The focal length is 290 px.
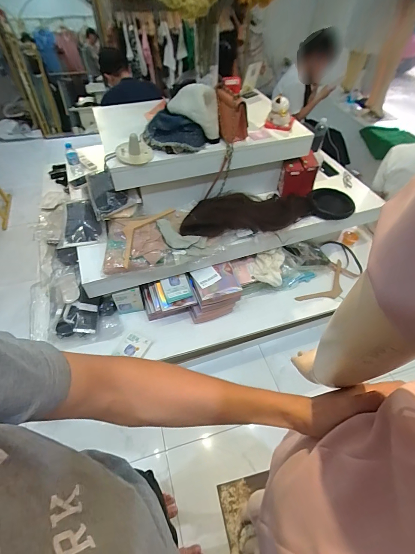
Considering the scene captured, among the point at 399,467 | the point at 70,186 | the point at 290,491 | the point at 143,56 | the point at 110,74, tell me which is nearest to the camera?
the point at 399,467

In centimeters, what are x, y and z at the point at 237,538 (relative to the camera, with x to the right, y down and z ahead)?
(11.3, 97.7, 108.4)

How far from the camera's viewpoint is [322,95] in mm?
1621

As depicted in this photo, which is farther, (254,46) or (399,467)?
(254,46)

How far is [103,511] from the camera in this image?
33.7cm

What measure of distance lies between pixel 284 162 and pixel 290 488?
1.17 metres

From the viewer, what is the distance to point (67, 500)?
0.981 feet

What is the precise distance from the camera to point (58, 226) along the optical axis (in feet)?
5.08

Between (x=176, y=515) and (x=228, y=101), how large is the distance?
158.3 centimetres

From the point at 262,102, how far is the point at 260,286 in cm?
86.4

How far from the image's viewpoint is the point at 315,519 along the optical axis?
11.89 inches

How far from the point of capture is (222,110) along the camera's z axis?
3.369 feet

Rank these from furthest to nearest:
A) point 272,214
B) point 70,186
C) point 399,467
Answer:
point 70,186 → point 272,214 → point 399,467

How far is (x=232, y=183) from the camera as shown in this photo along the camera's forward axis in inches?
49.64

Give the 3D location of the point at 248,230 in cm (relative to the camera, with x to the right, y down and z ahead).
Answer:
(17.4, -19.5, 121.6)

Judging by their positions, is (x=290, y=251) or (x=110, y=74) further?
(x=110, y=74)

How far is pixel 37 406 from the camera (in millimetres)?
264

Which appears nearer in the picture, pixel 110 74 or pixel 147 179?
pixel 147 179

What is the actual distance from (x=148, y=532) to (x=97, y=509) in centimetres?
7.0

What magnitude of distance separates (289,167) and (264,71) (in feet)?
4.57

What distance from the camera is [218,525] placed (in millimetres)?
1127

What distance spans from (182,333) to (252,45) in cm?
199.6

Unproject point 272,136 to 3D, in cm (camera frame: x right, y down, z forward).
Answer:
(26.9, -57.6, 119.2)
